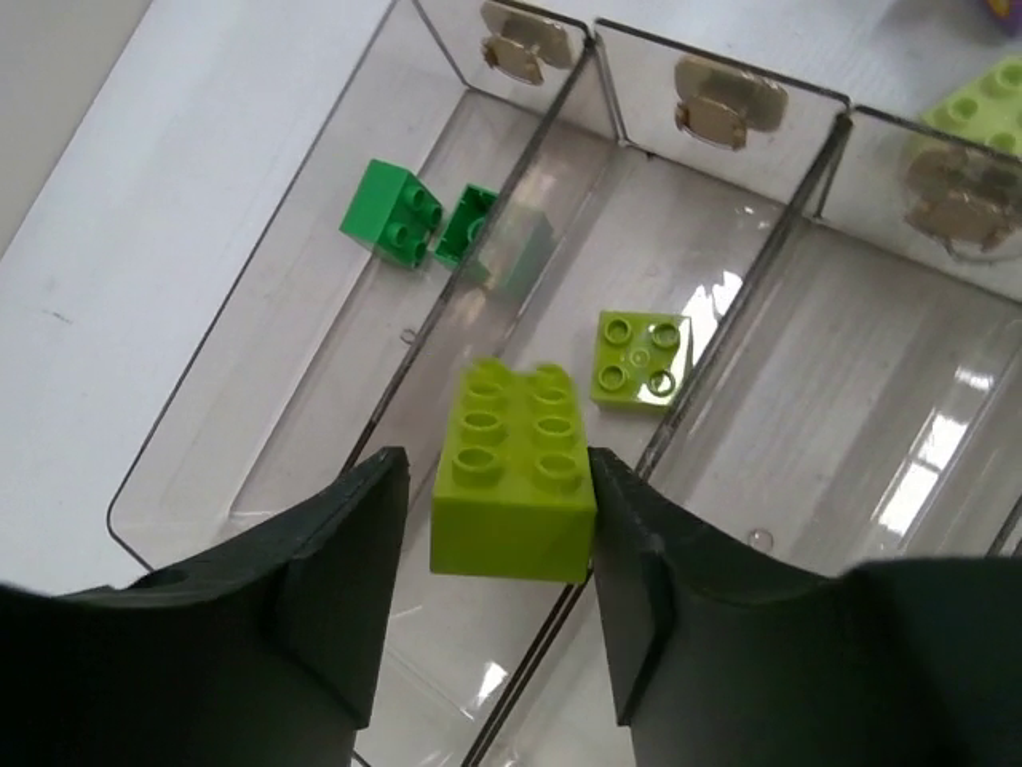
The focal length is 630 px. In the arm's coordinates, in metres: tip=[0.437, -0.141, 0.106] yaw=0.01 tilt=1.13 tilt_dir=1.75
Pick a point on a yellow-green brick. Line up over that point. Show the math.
Yellow-green brick: pixel (513, 491)
Where the gripper would land: (491, 460)
Gap right in the picture ~ 0.014 m
Gap up in the picture ~ -0.009 m
Picture right, in the arm's axes = (cos(yaw), sin(yaw)) = (cos(0.01), sin(0.01)) = (1.000, 0.010)
Picture up, in the arm's axes = (-sin(yaw), cos(yaw)) = (-0.010, 1.000)
Move = gap right * picture right + gap up * picture up = 0.014 * (1.000, 0.010) + (-0.009) * (-0.010, 1.000) = (0.014, -0.009) m
Goal = tip + move = (0.437, -0.141) + (0.014, -0.009) = (0.451, -0.150) m
Length of the move = sqrt(0.014**2 + (-0.009)**2) = 0.017 m
Lined up to begin with (within 0.02 m)? 0.017 < 0.02, so yes
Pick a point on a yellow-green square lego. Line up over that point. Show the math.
Yellow-green square lego: pixel (644, 350)
Where the gripper would land: (491, 460)
Gap right in the picture ~ 0.028 m
Gap up in the picture ~ 0.042 m
Picture right, in the arm's axes = (cos(yaw), sin(yaw)) = (cos(0.01), sin(0.01)) = (1.000, 0.010)
Picture up, in the arm's axes = (-sin(yaw), cos(yaw)) = (-0.010, 1.000)
Move = gap right * picture right + gap up * picture up = 0.028 * (1.000, 0.010) + 0.042 * (-0.010, 1.000) = (0.028, 0.042) m
Goal = tip + move = (0.437, -0.141) + (0.028, 0.042) = (0.465, -0.099) m
Length of the move = sqrt(0.028**2 + 0.042**2) = 0.050 m
Lined up to begin with (within 0.02 m)? 0.050 >= 0.02, so no
